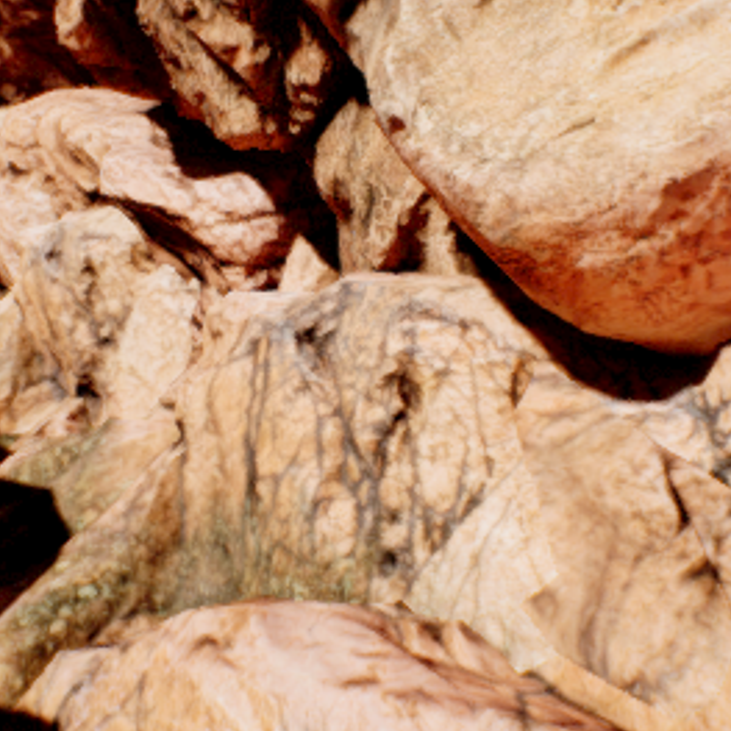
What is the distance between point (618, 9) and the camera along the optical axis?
12.9 m

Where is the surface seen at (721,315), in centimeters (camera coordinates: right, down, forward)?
(565, -89, 1464)

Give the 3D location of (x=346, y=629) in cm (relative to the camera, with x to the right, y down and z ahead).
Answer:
(-34, 389, 1385)

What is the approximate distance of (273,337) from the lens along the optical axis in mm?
17066

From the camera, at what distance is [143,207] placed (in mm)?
24521

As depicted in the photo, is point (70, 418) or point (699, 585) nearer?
point (699, 585)

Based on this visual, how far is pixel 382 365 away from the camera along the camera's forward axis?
15.8 m

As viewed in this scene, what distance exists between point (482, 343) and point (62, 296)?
1708 centimetres

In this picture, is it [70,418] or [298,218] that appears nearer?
[298,218]

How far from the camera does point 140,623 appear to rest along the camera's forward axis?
17.3 meters

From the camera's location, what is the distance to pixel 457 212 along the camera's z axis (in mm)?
13051

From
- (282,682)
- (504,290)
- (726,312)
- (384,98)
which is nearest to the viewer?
(282,682)

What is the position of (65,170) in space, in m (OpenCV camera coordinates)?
(-10.19, -6.67, 28.97)

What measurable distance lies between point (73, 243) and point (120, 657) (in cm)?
1678

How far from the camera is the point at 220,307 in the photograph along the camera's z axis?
2001 cm

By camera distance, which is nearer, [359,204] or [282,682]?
[282,682]

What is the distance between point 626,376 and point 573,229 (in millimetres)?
4547

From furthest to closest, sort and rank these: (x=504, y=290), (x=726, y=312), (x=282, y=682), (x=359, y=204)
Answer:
(x=359, y=204) > (x=504, y=290) > (x=726, y=312) > (x=282, y=682)

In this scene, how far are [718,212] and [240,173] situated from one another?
14.6 m

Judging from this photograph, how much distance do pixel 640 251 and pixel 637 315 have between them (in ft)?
4.63

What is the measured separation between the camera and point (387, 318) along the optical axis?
16.2m

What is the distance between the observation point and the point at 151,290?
27228 millimetres

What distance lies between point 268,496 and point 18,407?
668 inches
